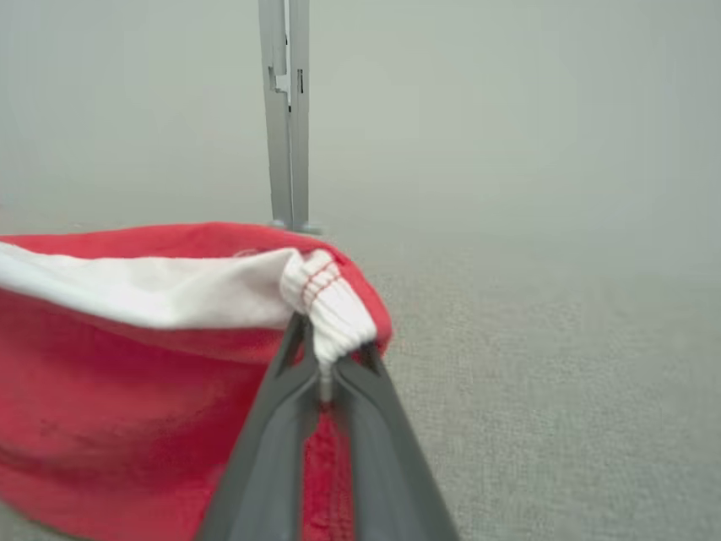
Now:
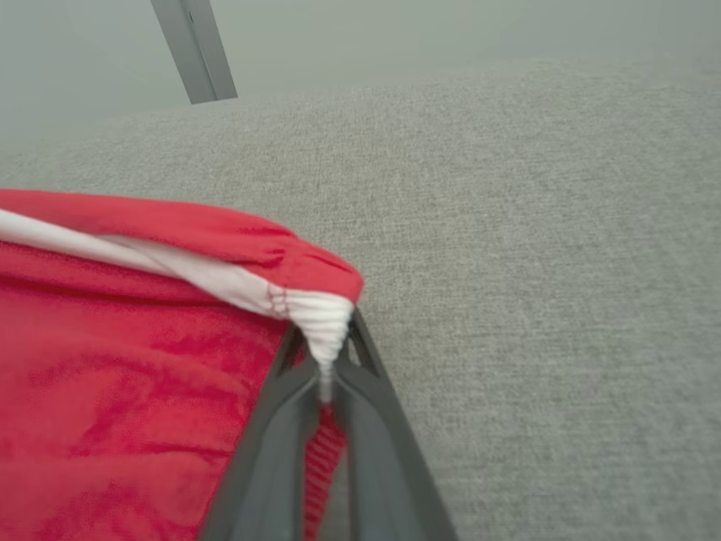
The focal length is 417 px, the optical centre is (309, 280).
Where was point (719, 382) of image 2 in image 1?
[535, 443]
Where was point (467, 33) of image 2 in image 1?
[484, 218]
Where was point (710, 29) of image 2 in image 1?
[667, 254]
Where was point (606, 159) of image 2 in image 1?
[524, 336]
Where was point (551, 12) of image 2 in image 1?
[547, 218]
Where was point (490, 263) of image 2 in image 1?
[450, 373]
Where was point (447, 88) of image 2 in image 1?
[453, 271]
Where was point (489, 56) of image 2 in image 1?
[498, 236]
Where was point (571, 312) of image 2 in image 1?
[481, 402]
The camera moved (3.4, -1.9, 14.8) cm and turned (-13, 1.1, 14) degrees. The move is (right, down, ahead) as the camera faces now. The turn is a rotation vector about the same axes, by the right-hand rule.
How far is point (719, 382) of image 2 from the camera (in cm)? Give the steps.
Match in image 1: (535, 443)
Lens distortion: too large to triangulate
Estimated depth ≈ 9.7 cm
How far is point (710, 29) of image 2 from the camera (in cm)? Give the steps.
Match in image 1: (667, 254)
Lens distortion: too large to triangulate
Estimated depth ≈ 46.8 cm
